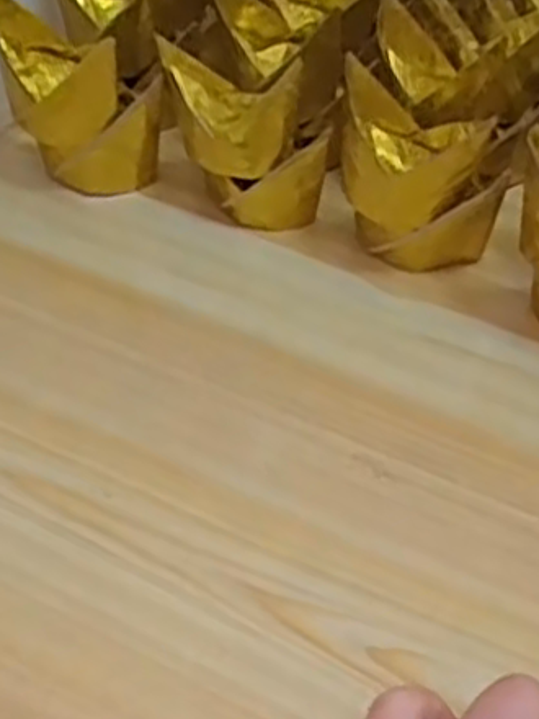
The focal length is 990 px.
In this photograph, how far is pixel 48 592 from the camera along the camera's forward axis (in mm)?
280

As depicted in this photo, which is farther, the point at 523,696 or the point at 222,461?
the point at 222,461

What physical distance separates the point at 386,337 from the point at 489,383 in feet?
0.132

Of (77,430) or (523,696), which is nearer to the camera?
(523,696)

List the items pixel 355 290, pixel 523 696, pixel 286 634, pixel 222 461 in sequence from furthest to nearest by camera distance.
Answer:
pixel 355 290 → pixel 222 461 → pixel 286 634 → pixel 523 696

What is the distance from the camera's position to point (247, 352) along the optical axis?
349 millimetres

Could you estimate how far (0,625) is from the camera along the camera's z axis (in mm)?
272

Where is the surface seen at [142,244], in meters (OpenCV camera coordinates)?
(-0.048, -0.043, 0.391)

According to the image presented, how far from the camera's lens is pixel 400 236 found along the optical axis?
14.70 inches

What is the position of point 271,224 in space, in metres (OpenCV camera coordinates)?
(0.001, -0.052, 0.395)

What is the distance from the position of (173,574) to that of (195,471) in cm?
3.9

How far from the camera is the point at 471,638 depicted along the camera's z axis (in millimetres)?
270

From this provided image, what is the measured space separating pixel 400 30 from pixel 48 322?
17.3 centimetres

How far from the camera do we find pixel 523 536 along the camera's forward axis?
0.296 meters

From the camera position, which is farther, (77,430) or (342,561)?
(77,430)

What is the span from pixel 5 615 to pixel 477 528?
14.1 centimetres

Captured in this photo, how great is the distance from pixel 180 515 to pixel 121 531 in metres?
0.018

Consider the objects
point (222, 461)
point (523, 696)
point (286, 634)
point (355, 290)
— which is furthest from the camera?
point (355, 290)

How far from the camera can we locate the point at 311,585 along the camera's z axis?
0.922 ft

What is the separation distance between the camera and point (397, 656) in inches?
10.47

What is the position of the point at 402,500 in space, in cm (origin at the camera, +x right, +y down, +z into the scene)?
(4.1, 4.4, 30.5)

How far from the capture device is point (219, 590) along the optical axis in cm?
28.1

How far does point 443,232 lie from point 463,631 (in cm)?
15.8
